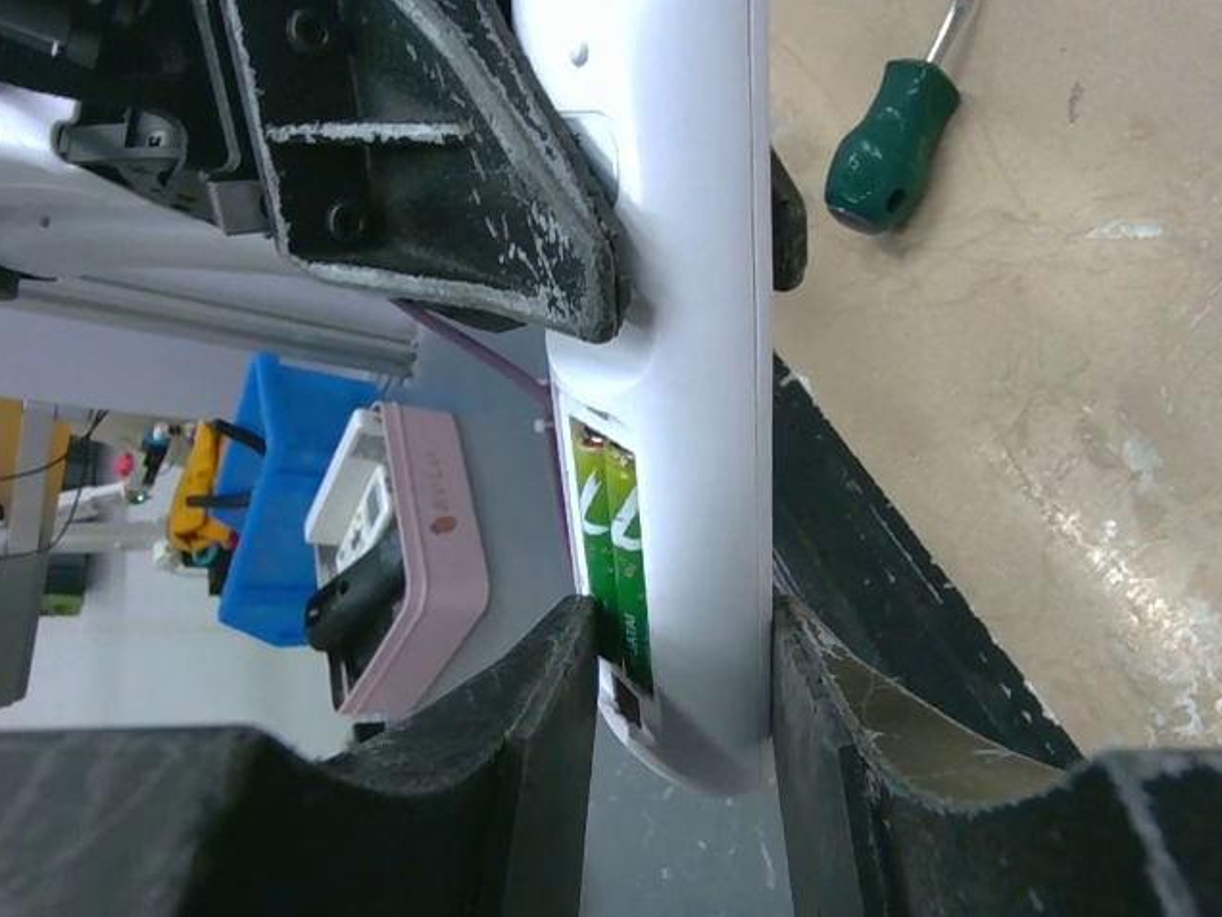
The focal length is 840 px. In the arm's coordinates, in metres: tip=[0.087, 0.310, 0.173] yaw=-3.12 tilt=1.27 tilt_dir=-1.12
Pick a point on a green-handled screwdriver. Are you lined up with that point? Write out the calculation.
Green-handled screwdriver: at (888, 147)
Going straight down, the gripper lands at: (1117, 634)
Offset right in the image ≈ -0.044 m
Offset up in the image ≈ 0.170 m
Image right, in the arm's axes = (cos(yaw), sin(yaw)) = (cos(-3.12), sin(-3.12)) = (-1.000, -0.022)
Image up, in the arm's axes = (-sin(yaw), cos(yaw)) = (0.022, -1.000)
Move = offset right × image right + offset up × image up = -0.044 × (-1.000, -0.022) + 0.170 × (0.022, -1.000) = (0.048, -0.169) m
Goal = tip + move = (0.087, 0.310) + (0.048, -0.169) = (0.135, 0.141) m
Distance to move = √(0.048² + (-0.169)²) = 0.176 m
Lined up (within 0.02 m)? 0.176 ≥ 0.02, so no
